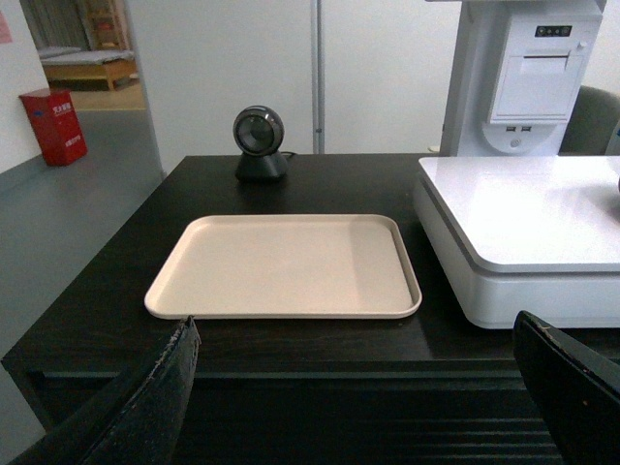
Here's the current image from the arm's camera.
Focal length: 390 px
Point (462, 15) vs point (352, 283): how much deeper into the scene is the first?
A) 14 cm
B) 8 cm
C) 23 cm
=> A
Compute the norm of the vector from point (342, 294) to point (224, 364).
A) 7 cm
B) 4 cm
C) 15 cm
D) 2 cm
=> C
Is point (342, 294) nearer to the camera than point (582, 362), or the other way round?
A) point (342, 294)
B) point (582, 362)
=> B
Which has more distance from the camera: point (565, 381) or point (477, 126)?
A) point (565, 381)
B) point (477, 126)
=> B
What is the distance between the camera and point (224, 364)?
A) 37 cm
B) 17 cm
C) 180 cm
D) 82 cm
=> A
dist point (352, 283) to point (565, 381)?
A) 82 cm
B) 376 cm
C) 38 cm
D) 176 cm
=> C
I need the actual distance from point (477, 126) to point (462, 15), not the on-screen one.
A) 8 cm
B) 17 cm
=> B
